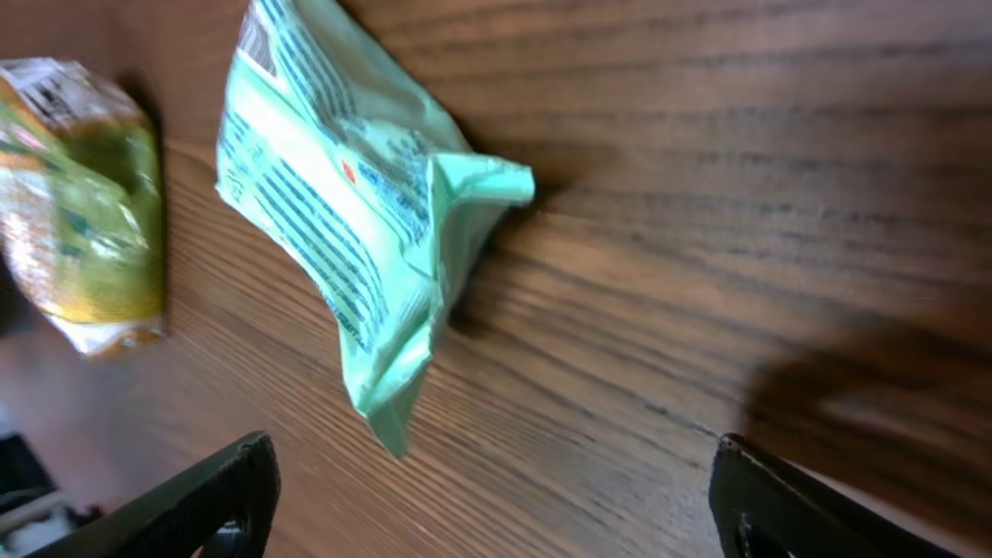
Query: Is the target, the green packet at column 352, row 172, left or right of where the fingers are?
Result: left
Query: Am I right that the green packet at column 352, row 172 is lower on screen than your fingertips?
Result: no
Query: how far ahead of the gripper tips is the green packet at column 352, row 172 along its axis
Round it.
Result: 4 centimeters
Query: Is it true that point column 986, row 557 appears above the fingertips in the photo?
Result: no
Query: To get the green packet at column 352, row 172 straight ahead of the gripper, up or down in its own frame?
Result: up
